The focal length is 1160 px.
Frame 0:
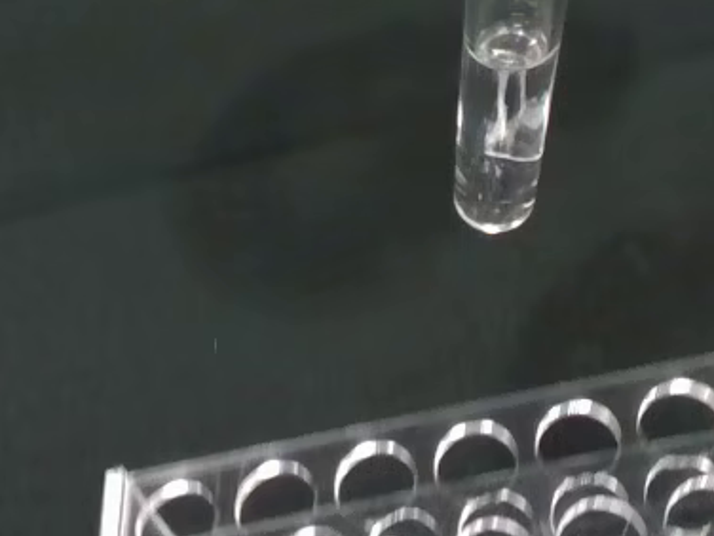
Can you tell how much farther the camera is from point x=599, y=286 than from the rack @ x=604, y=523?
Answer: Compared with the rack @ x=604, y=523, point x=599, y=286 is farther from the lens by 6.0 cm.
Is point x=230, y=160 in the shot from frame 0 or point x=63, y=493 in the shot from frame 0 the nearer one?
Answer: Weighing point x=230, y=160 in the shot from frame 0 against point x=63, y=493 in the shot from frame 0 for camera distance, the nearer is point x=63, y=493 in the shot from frame 0.
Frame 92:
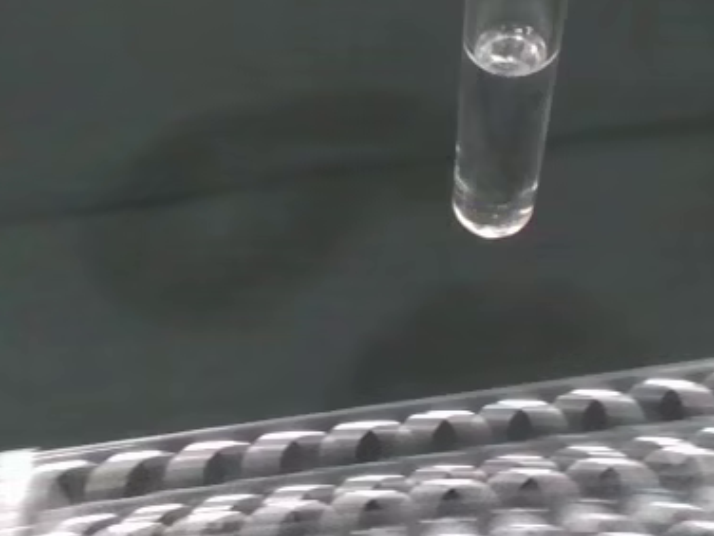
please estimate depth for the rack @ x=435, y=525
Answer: From where the picture was taken, the rack @ x=435, y=525 is about 41.3 cm away.
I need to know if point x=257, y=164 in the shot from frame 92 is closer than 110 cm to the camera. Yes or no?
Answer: yes
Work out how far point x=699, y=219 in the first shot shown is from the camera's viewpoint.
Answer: Relative to the camera, point x=699, y=219 in the first shot shown sits at a depth of 38.3 cm.
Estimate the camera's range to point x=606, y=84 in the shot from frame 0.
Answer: From where the picture was taken, point x=606, y=84 in the shot from frame 0 is about 43.2 cm away.
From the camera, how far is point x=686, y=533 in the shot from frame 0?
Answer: The camera is separated from point x=686, y=533 in the shot from frame 0 by 31.2 cm.
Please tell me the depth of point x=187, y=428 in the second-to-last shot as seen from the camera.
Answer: From where the picture was taken, point x=187, y=428 in the second-to-last shot is about 37.8 cm away.
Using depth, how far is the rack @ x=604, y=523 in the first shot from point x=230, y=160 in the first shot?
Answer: As the crow flies, the rack @ x=604, y=523 in the first shot to point x=230, y=160 in the first shot is 21.0 cm.
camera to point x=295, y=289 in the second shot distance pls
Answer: The distance from the camera to point x=295, y=289 in the second shot is 49.8 cm.
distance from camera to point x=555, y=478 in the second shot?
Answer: Point x=555, y=478 in the second shot lies at roughly 41.8 cm from the camera.
